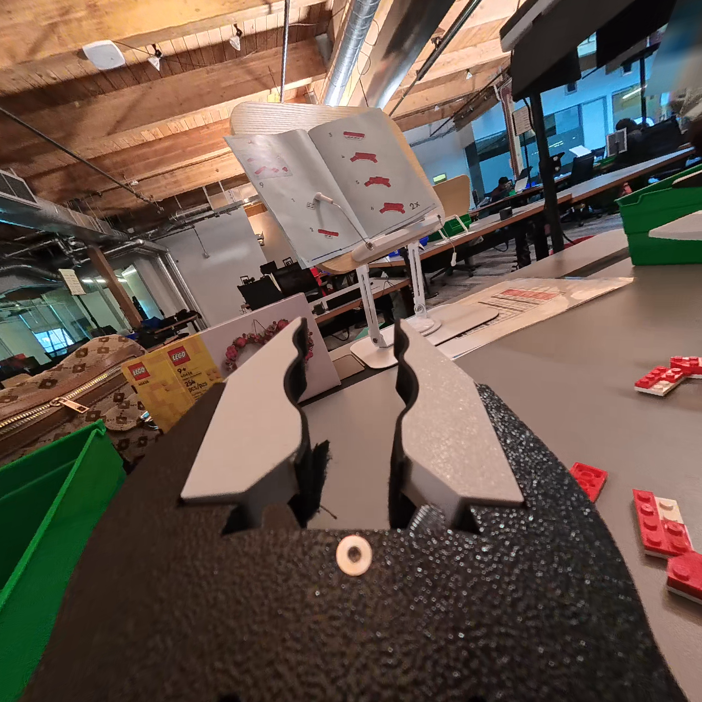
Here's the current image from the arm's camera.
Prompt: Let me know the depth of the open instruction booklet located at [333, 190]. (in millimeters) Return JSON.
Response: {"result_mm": 397}

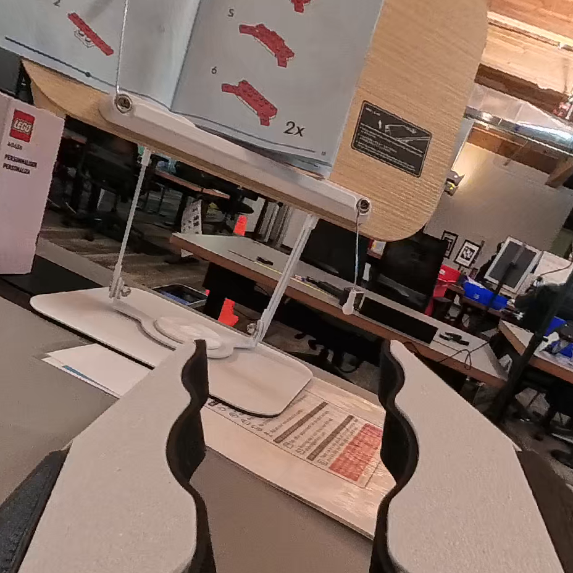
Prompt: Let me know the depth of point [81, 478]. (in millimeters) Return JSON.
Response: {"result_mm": 82}

